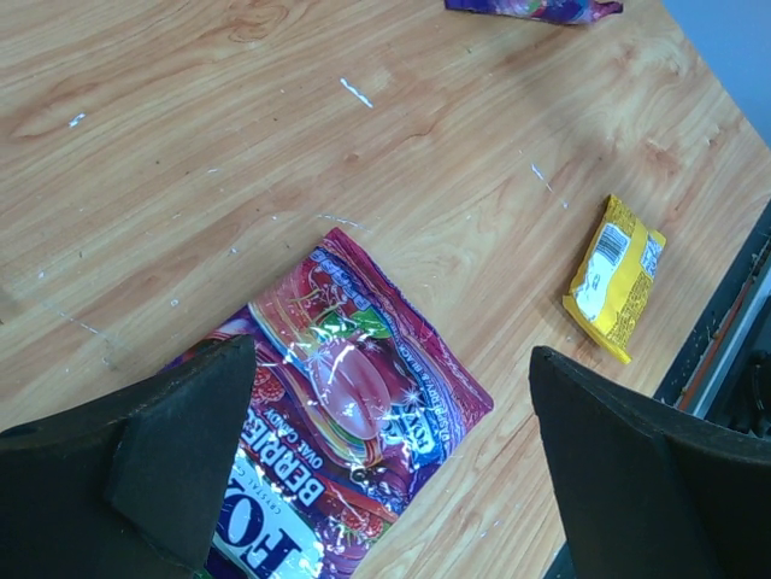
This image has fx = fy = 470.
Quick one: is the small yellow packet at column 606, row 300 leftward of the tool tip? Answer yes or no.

no

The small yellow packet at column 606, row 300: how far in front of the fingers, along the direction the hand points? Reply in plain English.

In the gripper's forward direction, the gap from the tips to the small yellow packet at column 606, row 300 measures 0.120 m.

